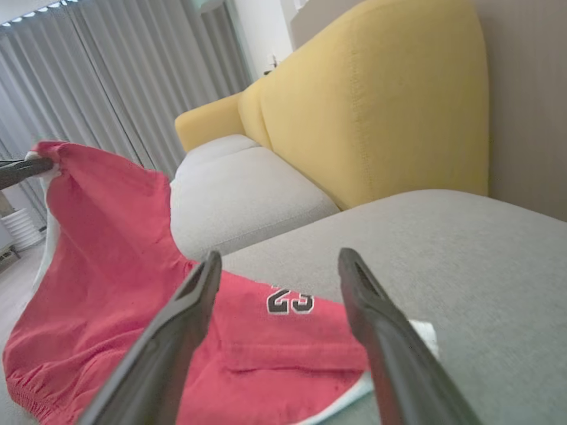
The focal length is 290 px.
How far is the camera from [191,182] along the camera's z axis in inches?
44.02

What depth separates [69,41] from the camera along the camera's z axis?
296.3 cm

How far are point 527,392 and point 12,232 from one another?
3.602m

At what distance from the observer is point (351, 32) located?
0.542 metres

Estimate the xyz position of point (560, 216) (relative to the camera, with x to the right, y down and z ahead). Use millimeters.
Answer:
(527, 8, 550)

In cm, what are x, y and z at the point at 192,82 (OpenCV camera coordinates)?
(-101.5, -143.7, 332.2)

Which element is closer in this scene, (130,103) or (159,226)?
(159,226)

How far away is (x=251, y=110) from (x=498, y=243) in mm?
1696

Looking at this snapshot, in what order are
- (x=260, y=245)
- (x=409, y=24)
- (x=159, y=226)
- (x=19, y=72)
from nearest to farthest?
1. (x=159, y=226)
2. (x=260, y=245)
3. (x=409, y=24)
4. (x=19, y=72)

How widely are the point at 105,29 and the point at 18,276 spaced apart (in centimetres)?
254.4

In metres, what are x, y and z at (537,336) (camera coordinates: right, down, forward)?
(0.176, 0.085, 0.193)

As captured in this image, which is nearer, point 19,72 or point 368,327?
point 368,327

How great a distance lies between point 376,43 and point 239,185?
48.8cm

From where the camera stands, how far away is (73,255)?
28.3 cm

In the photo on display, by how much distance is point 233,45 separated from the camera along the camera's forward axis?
3.308 meters

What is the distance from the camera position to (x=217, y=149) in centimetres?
199.8

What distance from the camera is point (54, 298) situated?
10.96 inches

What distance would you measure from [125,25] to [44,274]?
3.663 meters

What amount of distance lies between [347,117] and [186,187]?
0.676 meters

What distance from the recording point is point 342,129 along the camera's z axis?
0.612 metres

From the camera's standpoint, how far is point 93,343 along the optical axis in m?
0.268

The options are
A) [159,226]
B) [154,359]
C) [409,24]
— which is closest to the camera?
[154,359]

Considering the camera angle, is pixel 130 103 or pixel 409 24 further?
pixel 130 103
